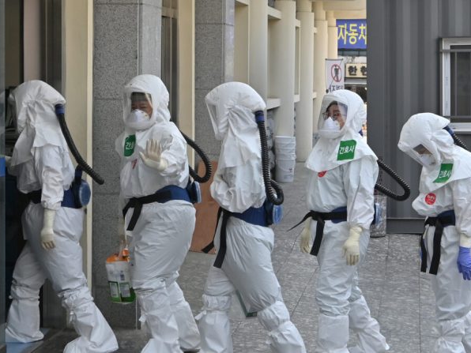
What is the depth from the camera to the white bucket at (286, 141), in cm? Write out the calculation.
Opposite edges: (274, 141), (296, 141)
Physical span across the line of sight: about 40.3 cm
Span in pixels = 296 - 274 = 22 px
Focal length: about 1040 px
Distance = focal length * physical span / span in pixels = 1040 * 40.3 / 22 = 1905.1 cm
